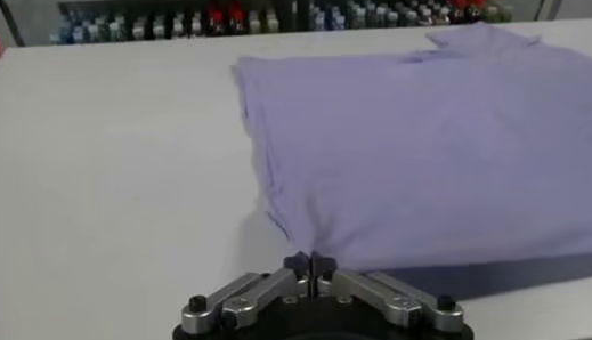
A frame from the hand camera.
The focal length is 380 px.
Need depth of the point at (75, 10) from the camera. Round it.
Answer: about 152 centimetres
Need depth of the point at (170, 309) from the camera. Round it.
Answer: about 26 centimetres
Need depth of the point at (146, 180) from the camera. Round it.
Answer: about 36 centimetres
Need depth of the point at (512, 26) from the camera. Round it.
Answer: about 74 centimetres
Need depth of the point at (307, 191) from the camera. Round it.
Answer: about 34 centimetres
Need depth of the point at (56, 260) from the camera. Round it.
Answer: about 29 centimetres
The point at (132, 112) and the point at (75, 10): distance? Round it.
Answer: about 139 centimetres
